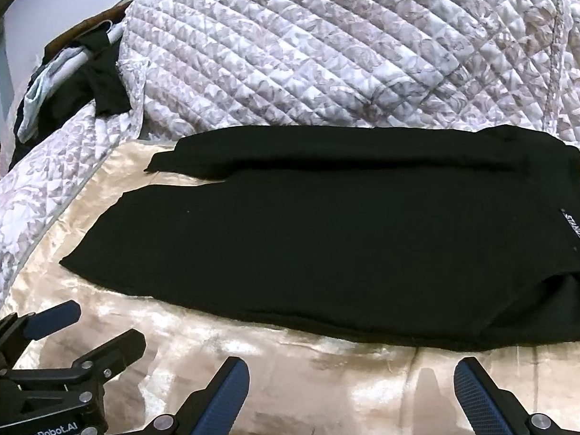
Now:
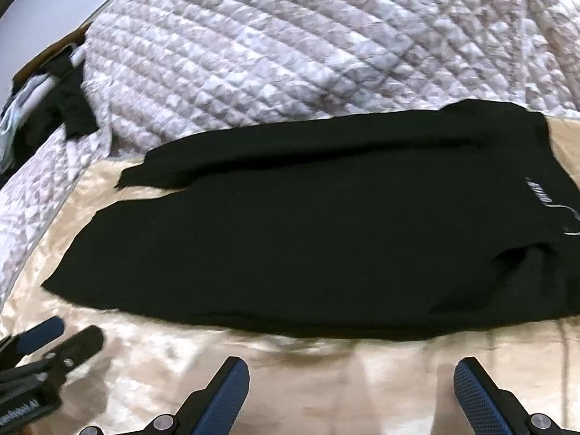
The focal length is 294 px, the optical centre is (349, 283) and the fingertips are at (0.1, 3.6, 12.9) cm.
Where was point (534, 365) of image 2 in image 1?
[567, 379]
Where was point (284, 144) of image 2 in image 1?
[324, 148]
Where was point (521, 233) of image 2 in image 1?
[557, 262]
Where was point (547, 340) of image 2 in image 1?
[579, 358]
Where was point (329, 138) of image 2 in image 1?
[369, 148]
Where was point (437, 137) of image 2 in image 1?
[477, 160]
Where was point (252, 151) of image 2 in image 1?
[291, 151]
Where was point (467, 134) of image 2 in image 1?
[506, 160]
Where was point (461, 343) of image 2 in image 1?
[511, 356]
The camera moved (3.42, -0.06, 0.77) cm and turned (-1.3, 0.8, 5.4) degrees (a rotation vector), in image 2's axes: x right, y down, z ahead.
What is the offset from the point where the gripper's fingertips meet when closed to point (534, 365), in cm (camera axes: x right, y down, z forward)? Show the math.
Same point in image 1: (567, 379)
Lens distortion: too large to triangulate
Depth by eye ≈ 11.8 cm
Right of the camera ≈ 9.0 cm
Down from the camera ≈ 4.0 cm
Offset = (right, down, depth) − fingertips = (9.0, 4.0, 11.8) − (0.1, 3.6, 12.9) = (8.9, 0.4, -1.1) cm
Between the fingers? no
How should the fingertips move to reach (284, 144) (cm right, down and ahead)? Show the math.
Same point in image 1: (324, 148)
Lens distortion: too large to triangulate
Depth by eye ≈ 28.4 cm
Right of the camera ≈ -7.0 cm
Down from the camera ≈ -14.9 cm
Offset = (right, down, depth) − fingertips = (-7.0, -14.9, 28.4) − (0.1, 3.6, 12.9) = (-7.1, -18.5, 15.5) cm
Between the fingers? no
